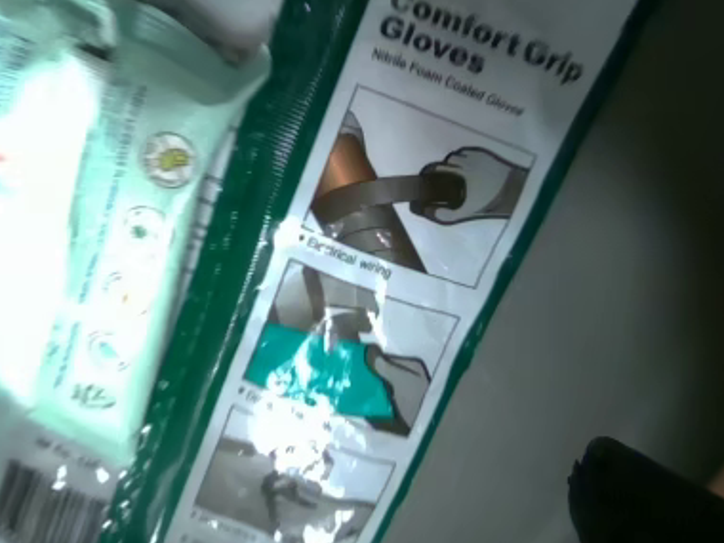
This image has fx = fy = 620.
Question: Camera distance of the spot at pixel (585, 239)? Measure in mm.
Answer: The camera is 172 millimeters from the spot at pixel (585, 239).

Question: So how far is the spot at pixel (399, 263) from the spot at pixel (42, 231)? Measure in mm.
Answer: Close to 92 millimeters.

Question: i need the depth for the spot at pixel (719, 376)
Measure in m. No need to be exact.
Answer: Maybe 0.18 meters.

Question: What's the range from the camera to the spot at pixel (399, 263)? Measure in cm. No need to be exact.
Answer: 17 centimeters.

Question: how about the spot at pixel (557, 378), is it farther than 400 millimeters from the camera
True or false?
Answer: false

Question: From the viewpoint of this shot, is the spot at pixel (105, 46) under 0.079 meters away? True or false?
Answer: false

